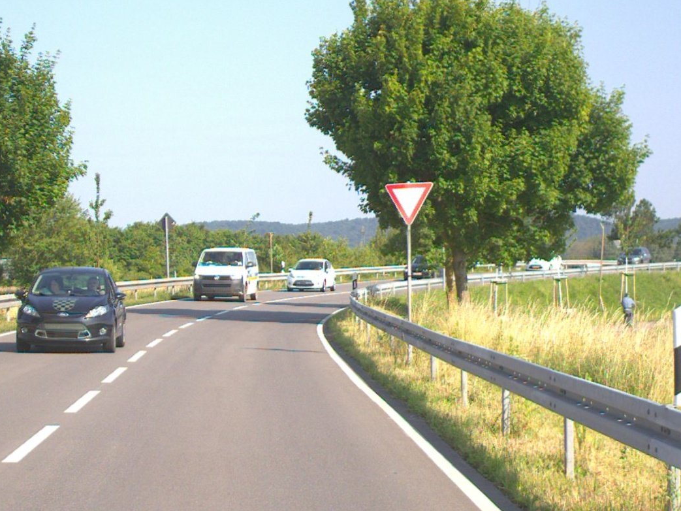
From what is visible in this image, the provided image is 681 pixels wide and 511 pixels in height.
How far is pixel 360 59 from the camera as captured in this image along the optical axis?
5977cm

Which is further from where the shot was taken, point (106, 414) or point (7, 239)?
point (7, 239)

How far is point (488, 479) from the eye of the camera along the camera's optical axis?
15953 mm

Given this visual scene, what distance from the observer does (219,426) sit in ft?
67.8

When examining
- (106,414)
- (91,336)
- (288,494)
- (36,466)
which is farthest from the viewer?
(91,336)

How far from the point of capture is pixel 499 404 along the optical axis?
23871mm

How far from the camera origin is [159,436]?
1930 centimetres

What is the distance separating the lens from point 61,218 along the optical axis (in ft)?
199

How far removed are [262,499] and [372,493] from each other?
2.96 ft

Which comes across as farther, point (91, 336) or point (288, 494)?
point (91, 336)

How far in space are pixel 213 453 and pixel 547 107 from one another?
40.5 metres

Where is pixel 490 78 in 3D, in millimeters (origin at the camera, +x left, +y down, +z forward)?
(-3728, -4351, 55819)

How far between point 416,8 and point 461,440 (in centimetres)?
4039

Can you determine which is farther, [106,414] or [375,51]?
[375,51]

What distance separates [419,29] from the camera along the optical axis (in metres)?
57.6

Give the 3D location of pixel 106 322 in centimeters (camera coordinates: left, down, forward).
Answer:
(403, 115, 3854)

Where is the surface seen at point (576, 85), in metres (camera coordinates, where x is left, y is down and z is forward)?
(-6.01, -4.27, 57.19)

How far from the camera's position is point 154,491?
14851 millimetres

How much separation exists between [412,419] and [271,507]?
8118 mm

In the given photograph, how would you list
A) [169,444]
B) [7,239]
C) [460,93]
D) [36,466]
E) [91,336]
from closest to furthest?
[36,466], [169,444], [91,336], [460,93], [7,239]

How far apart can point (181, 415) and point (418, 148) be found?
33.7 m

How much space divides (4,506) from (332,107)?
47.8 metres

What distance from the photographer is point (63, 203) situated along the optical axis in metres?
60.4
